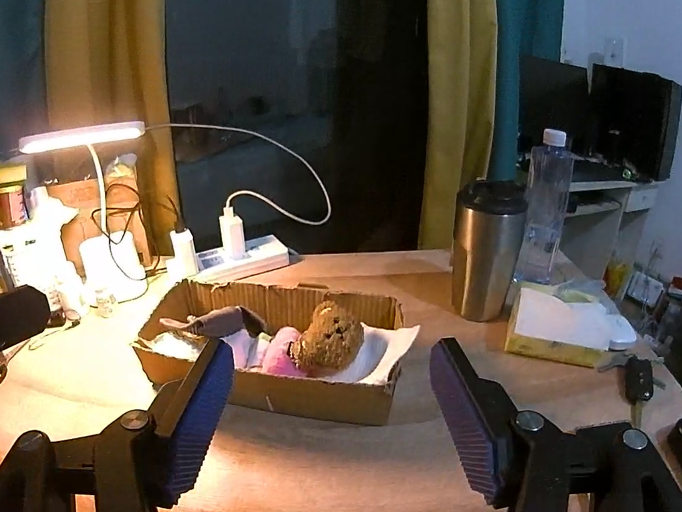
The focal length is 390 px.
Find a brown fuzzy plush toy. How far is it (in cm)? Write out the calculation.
Position in the image: (331, 340)
Endpoints: (307, 328), (353, 359)
Apparent size = √((353 − 307)² + (359 − 328)²) = 55 px
Actual size ≈ 5.1 cm
Depth = focal length × actual size ÷ apparent size = 390 × 5.1 ÷ 55 = 36.2 cm
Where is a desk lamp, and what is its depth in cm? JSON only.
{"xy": [110, 258], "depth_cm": 51.2}
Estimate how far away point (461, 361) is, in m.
0.10
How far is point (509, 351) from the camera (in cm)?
40.1
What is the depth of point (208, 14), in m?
0.77
